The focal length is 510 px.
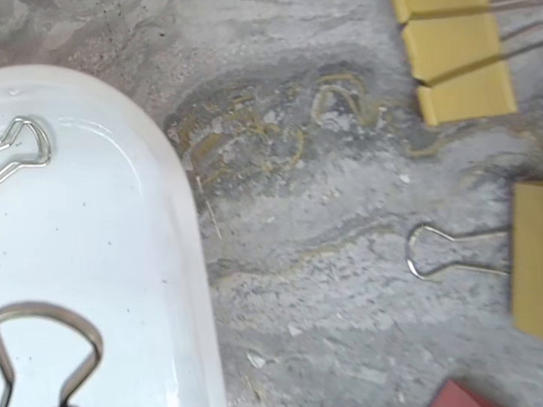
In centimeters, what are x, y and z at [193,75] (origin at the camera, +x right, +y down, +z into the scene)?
(-3.0, -4.8, 20.7)

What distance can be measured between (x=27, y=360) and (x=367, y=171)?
161mm

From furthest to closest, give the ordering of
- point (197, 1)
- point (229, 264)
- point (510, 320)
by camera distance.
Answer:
point (510, 320) → point (229, 264) → point (197, 1)

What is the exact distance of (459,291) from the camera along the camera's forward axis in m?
0.243

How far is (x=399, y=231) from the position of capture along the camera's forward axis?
0.768 feet

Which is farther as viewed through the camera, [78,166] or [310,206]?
[310,206]

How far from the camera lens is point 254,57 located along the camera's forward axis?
0.210m

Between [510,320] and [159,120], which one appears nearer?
[159,120]

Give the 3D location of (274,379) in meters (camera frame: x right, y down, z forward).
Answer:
(-0.002, 0.068, 0.238)

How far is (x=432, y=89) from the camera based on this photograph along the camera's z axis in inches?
8.52

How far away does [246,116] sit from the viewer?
21.4cm

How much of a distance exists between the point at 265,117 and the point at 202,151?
0.027 m

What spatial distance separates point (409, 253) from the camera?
0.774 ft

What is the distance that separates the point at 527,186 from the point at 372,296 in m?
0.063

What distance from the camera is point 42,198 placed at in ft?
0.663

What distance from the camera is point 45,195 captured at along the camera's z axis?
0.202 metres

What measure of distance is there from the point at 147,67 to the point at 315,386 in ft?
0.464

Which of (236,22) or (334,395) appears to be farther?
(334,395)

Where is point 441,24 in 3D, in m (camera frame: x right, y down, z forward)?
(0.054, -0.059, 0.208)

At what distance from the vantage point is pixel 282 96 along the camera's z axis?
0.215m

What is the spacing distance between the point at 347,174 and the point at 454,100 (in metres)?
0.042

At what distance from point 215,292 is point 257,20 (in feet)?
0.346

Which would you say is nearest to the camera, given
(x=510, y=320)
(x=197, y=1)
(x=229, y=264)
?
(x=197, y=1)
